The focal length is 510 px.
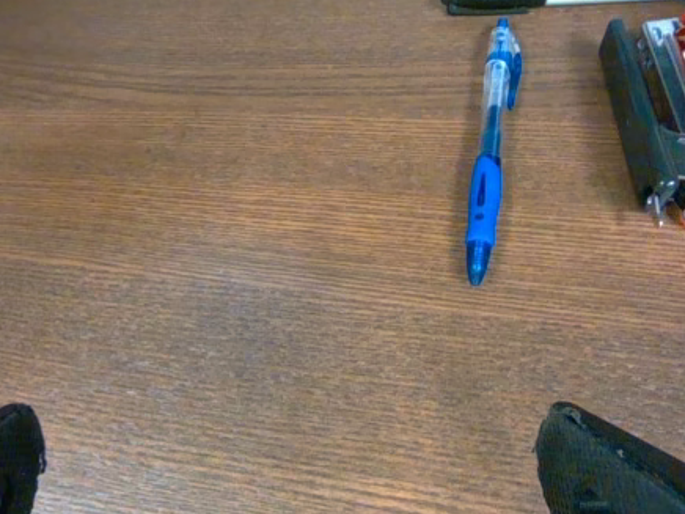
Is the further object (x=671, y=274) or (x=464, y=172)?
(x=464, y=172)

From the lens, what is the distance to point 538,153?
22.7cm

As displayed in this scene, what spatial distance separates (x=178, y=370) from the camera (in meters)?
0.20

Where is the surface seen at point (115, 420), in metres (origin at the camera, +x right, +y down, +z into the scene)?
(-0.089, 0.064, 0.194)

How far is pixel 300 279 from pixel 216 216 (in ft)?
0.17

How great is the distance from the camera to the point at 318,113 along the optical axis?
0.829 feet

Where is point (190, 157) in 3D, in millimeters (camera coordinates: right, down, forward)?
(-76, -50, 250)

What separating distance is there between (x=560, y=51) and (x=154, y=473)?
0.26 metres

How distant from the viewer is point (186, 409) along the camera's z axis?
19.3 cm

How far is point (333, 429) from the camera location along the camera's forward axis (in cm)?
18.4

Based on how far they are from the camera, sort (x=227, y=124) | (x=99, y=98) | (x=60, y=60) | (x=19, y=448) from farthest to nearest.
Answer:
(x=60, y=60) → (x=99, y=98) → (x=227, y=124) → (x=19, y=448)

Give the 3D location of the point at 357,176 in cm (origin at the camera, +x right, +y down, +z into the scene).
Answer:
(0.6, -3.6, 23.3)

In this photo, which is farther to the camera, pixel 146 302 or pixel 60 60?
pixel 60 60

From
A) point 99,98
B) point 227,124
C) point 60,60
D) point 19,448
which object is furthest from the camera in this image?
point 60,60

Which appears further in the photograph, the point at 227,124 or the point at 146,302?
the point at 227,124

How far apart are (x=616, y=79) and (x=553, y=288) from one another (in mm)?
100

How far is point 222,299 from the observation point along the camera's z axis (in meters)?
0.21

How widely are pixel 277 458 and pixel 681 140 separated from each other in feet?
0.62

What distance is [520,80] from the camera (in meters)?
0.25

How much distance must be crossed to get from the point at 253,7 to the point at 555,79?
17.5cm

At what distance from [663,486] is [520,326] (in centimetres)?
12.7

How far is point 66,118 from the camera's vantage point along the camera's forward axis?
0.28 m

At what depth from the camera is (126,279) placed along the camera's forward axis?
0.22 m
